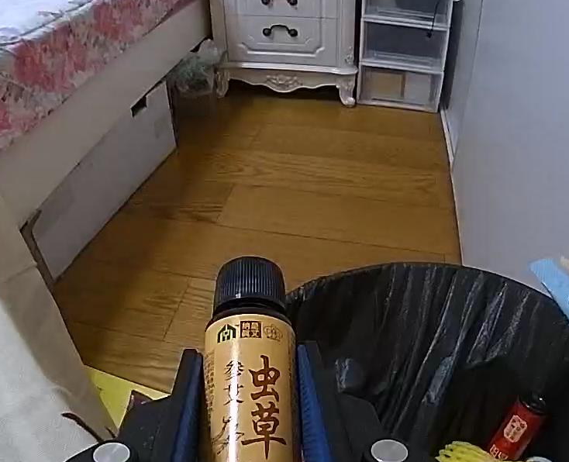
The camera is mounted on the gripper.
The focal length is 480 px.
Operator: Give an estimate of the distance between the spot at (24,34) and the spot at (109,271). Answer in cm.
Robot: Around 59.0 cm
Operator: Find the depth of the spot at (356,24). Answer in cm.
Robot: Around 156.8 cm
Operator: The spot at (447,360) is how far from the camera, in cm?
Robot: Around 28.0 cm
